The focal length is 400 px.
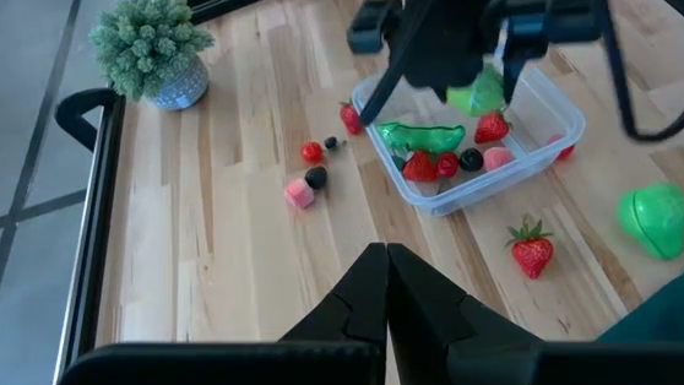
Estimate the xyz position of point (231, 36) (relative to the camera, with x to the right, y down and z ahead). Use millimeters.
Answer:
(-181, -255, 654)

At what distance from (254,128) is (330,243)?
20.8 cm

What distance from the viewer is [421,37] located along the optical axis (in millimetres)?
280

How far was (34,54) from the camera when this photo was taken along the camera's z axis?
9.147ft

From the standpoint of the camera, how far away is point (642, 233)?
0.299 m

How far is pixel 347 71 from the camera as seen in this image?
53.3cm

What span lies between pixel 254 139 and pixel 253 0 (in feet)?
1.042

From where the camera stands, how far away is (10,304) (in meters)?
1.697

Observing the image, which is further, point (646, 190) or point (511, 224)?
point (511, 224)

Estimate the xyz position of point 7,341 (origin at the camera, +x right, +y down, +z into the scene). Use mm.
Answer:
(-1323, 591, 1603)

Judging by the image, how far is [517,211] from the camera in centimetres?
36.5

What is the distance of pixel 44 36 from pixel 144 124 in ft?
10.222

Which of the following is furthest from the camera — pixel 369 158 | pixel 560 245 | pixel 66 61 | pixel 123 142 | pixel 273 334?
pixel 66 61

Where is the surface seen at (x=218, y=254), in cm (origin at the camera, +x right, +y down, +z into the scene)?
(-13.4, 6.7, 43.5)

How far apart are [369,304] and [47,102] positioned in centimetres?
302.0

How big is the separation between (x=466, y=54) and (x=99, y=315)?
45.2 centimetres

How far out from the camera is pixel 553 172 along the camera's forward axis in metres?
0.376

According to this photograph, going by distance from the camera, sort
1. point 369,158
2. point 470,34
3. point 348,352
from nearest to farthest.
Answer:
point 348,352 < point 470,34 < point 369,158

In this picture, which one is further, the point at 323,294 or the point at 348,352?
the point at 323,294

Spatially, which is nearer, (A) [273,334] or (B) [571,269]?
(B) [571,269]

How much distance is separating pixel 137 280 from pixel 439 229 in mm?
334

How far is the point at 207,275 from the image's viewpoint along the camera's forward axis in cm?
42.5

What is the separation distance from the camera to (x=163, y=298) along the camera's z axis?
1.397ft
